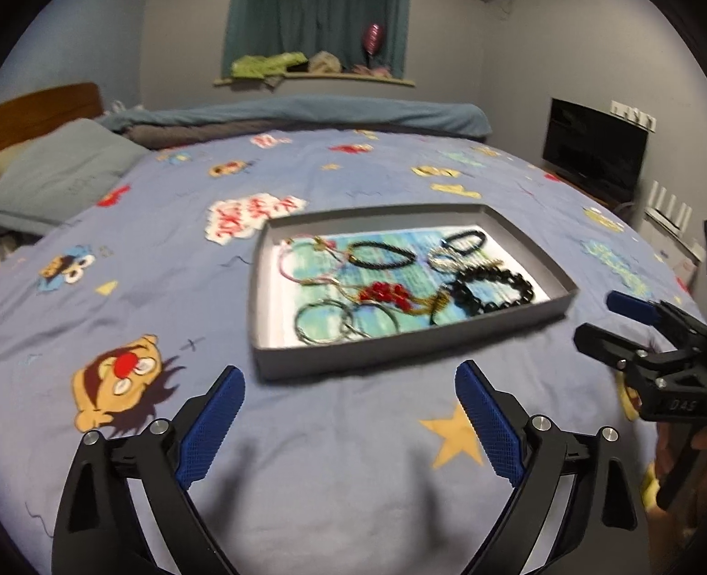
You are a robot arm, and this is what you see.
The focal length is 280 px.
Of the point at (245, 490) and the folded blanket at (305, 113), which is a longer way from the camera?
The folded blanket at (305, 113).
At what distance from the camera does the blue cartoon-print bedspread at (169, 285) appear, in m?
Roughly 0.249 meters.
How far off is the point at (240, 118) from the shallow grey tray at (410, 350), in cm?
Roughly 111.5 centimeters.
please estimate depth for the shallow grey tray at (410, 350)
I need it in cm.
Roughly 18.7 centimeters.
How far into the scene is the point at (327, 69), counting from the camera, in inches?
Roughly 70.2 inches.
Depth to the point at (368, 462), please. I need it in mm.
Roughly 138 millimeters.
